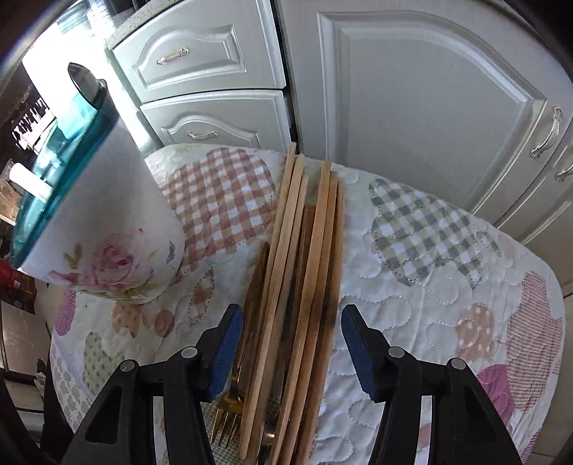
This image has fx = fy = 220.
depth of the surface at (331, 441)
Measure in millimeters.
99 mm or so.

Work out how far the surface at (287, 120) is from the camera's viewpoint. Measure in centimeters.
That's 34.0 cm.

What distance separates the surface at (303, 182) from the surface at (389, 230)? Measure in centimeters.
Approximately 7.6 cm.

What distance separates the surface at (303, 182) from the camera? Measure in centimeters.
17.1 cm or so.

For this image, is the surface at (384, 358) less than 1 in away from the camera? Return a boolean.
false

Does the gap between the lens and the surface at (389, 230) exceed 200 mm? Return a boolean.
false

